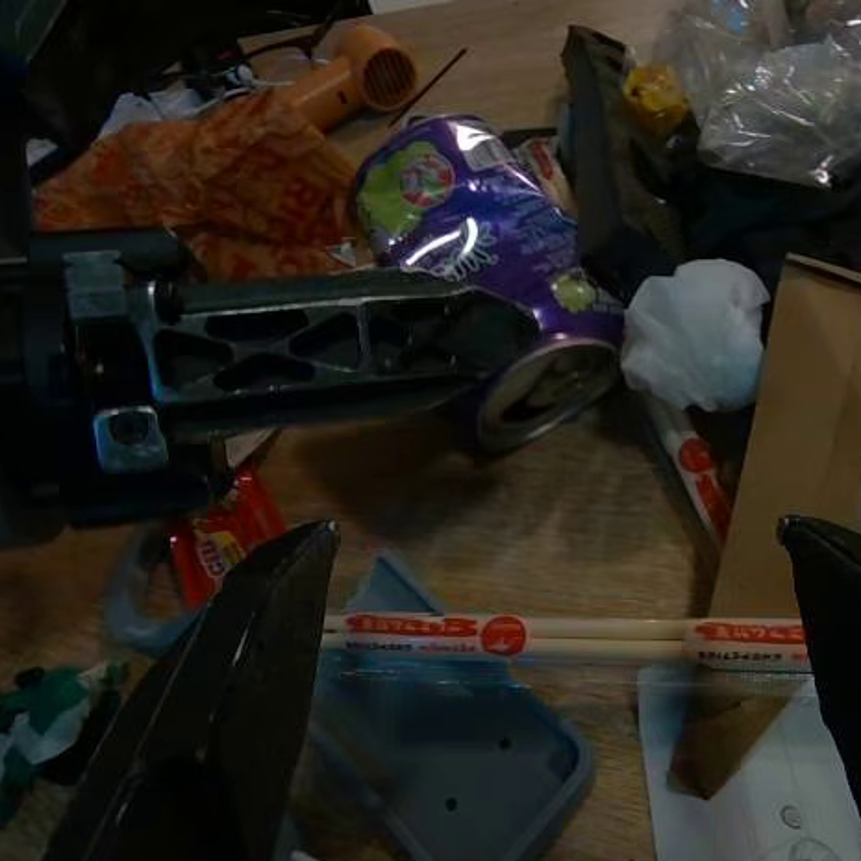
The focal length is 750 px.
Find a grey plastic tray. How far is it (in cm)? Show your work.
Pixel: (450, 750)
Opposite edges: (343, 651), (543, 849)
Size in the image = sqrt((543 - 343)^2 + (849 - 651)^2) = 281 px
True size: about 6.3 cm
Depth = focal length * true size / size in the image = 750 * 6.3 / 281 = 16.8 cm
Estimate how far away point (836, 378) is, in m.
0.178
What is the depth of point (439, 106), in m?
0.430
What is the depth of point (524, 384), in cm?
21.9
